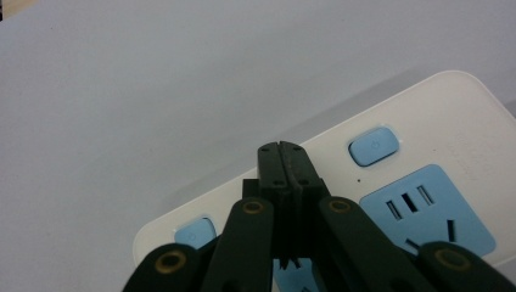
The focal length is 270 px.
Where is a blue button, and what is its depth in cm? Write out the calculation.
Pixel: (376, 144)
Edge pixels: (352, 157), (394, 136)
Size in pixels = √((394 − 352)² + (157 − 136)²) = 47 px
True size ≈ 1.9 cm
Distance from the camera = focal length × true size / size in pixels = 270 × 1.9 / 47 = 10.9 cm
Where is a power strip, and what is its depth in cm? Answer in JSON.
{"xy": [448, 123], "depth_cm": 10.3}
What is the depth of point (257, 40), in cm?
16.9
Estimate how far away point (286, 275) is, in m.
0.09
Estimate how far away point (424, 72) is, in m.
0.14
